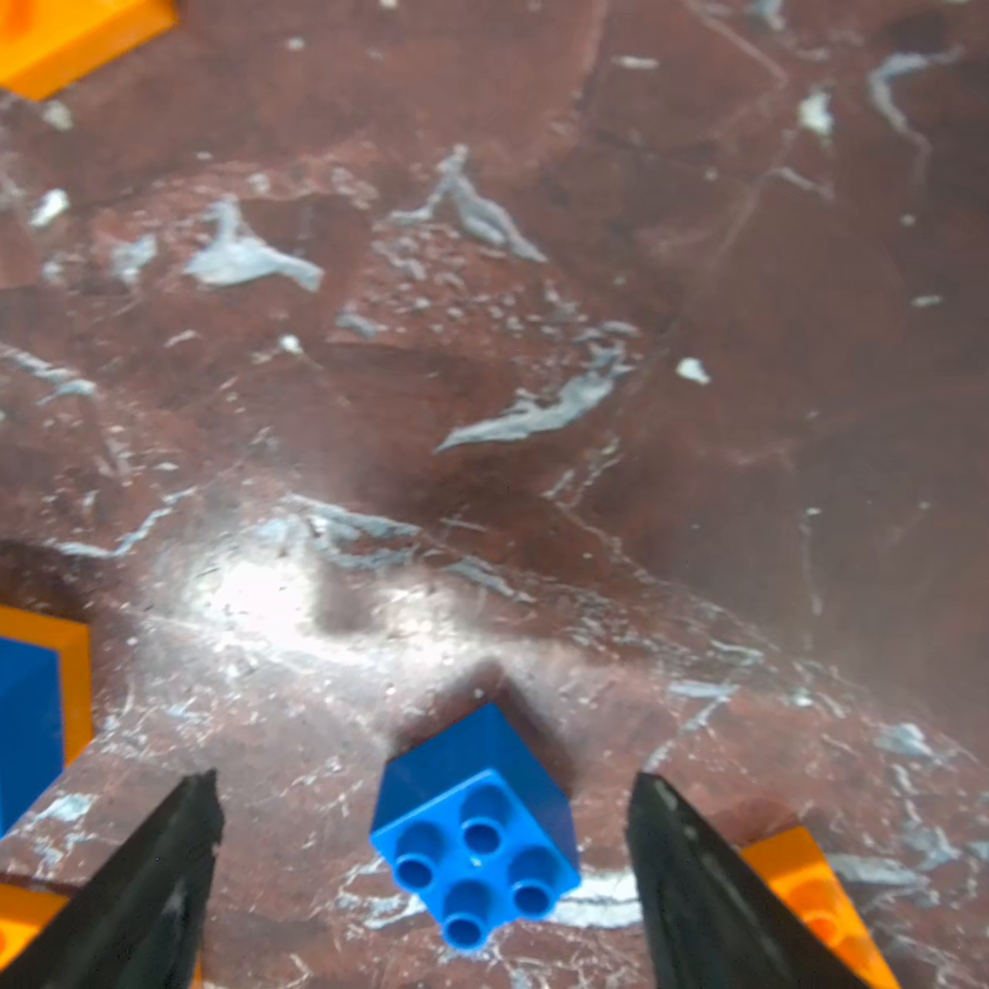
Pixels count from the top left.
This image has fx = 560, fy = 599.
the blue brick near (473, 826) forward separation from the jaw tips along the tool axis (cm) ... 0.8
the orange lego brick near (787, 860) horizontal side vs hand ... right
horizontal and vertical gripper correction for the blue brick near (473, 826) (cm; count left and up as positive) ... [-1.0, -1.7]
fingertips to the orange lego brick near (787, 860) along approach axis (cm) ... 1.1
